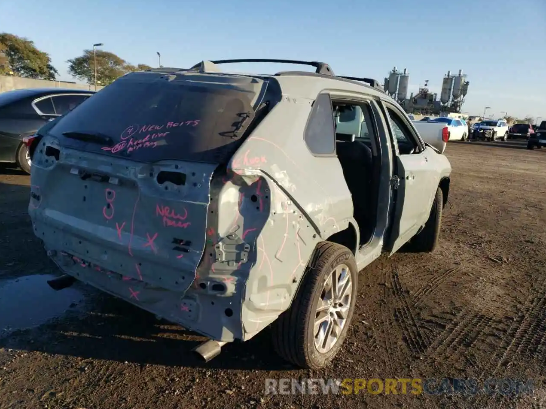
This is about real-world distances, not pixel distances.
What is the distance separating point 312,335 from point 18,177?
7076 millimetres

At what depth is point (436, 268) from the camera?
4978 millimetres

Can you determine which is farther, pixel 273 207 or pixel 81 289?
pixel 81 289

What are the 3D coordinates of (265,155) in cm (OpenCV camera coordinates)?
(-4, -27, 236)

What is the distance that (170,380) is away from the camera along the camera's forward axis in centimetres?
271

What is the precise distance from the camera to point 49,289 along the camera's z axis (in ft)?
12.3

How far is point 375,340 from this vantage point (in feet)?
11.0

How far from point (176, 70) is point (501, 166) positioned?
54.2 ft

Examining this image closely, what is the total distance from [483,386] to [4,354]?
3.18m

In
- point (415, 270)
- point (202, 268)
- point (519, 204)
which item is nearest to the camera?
point (202, 268)

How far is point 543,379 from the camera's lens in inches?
118

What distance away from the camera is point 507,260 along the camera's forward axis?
540 centimetres

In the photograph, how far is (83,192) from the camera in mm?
2661

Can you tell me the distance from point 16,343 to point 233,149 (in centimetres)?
209

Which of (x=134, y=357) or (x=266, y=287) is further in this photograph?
(x=134, y=357)

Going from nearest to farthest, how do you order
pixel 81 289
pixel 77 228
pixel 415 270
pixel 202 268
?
pixel 202 268, pixel 77 228, pixel 81 289, pixel 415 270

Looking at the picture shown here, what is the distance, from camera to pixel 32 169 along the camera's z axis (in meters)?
2.99

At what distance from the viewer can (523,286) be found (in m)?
4.60

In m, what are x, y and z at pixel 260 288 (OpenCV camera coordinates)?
(-0.07, 0.44, 2.29)

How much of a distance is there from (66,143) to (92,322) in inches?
54.5

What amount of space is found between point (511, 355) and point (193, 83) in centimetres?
306

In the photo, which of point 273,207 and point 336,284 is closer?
point 273,207

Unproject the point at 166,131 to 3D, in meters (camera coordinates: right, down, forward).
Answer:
(-0.62, -0.43, 2.52)
